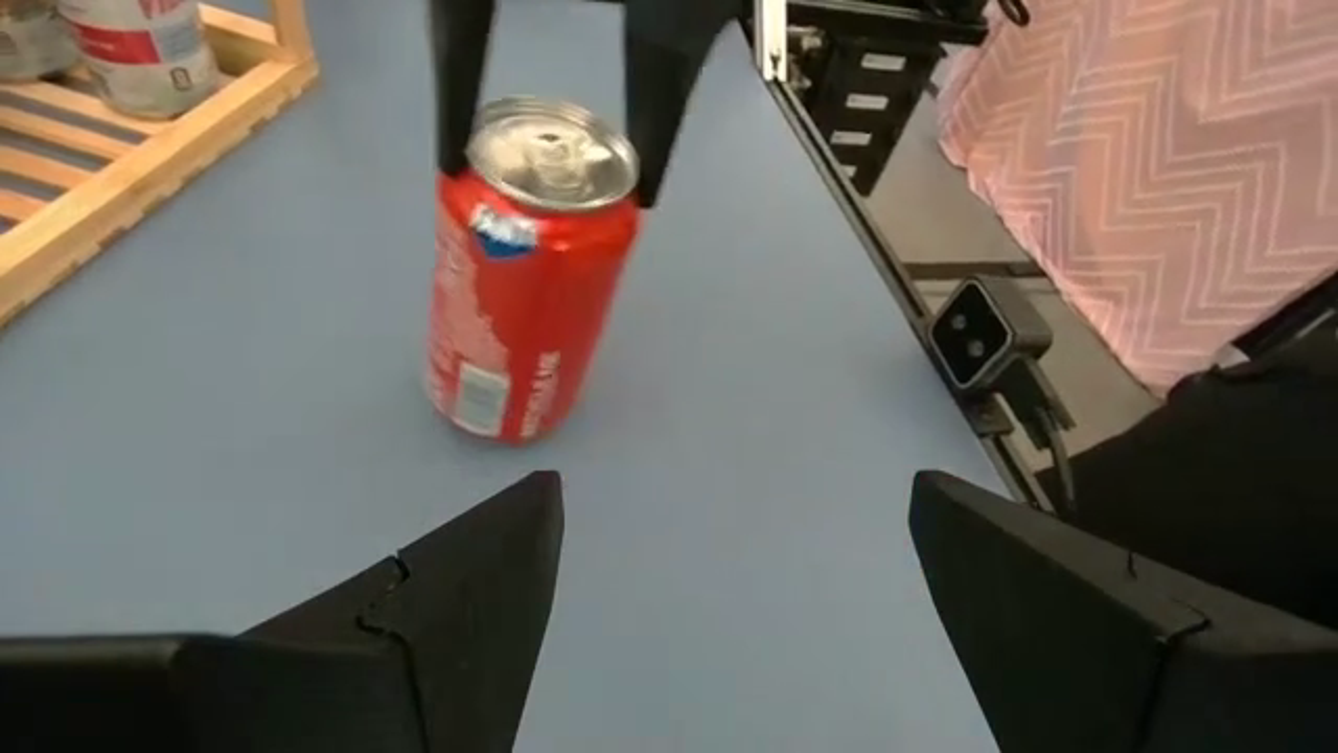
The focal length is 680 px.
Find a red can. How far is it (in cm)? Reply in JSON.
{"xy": [536, 210], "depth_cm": 19.6}
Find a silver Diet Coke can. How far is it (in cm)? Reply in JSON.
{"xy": [147, 51], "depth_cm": 32.1}
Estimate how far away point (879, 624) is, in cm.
26.3
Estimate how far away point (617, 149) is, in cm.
21.8
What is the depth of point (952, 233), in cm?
217.7
